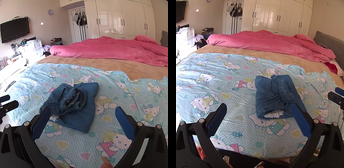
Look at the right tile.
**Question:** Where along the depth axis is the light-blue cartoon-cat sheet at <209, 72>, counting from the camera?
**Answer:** The camera is 37.1 centimeters from the light-blue cartoon-cat sheet at <209, 72>.

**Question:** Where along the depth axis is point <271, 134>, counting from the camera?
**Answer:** The camera is 19.9 centimeters from point <271, 134>.

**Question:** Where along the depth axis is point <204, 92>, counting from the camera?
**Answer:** The camera is 26.9 centimeters from point <204, 92>.

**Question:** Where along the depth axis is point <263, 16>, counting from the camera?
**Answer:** The camera is 185.2 centimeters from point <263, 16>.

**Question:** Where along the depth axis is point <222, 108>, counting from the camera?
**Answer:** The camera is 9.4 centimeters from point <222, 108>.

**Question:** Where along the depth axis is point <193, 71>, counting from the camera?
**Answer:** The camera is 34.3 centimeters from point <193, 71>.

